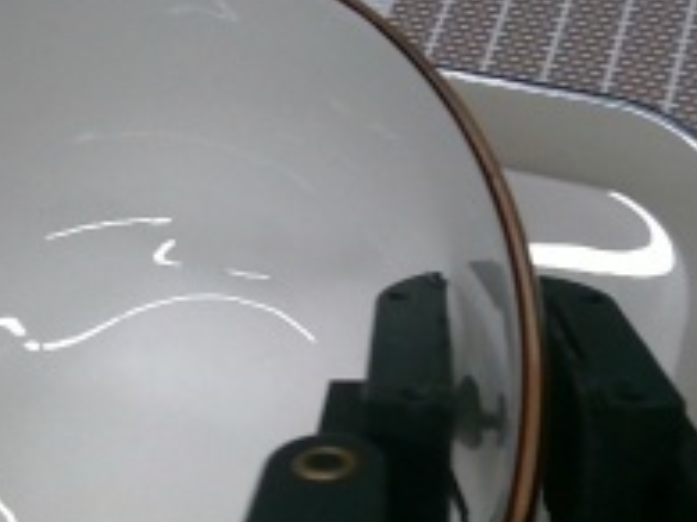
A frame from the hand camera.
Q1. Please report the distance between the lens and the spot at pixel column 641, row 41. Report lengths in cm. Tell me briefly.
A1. 15.7 centimetres, roughly.

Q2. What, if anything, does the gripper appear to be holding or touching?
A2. The brown rim of a pale, glossy dish

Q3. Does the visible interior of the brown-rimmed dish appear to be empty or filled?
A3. Empty

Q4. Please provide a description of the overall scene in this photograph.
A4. A large, glossy, pale dish with a brown rim fills much of the view, with the dark jaws of a gripper on either side of its edge. Behind it is another glossy white object with a rounded corner and a dark edge. A brown and white patterned surface is visible at the upper right.

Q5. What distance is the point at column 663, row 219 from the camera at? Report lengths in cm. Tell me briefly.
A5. That's 13.7 centimetres.

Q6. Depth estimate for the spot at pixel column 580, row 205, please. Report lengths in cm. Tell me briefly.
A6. Around 14.3 centimetres.

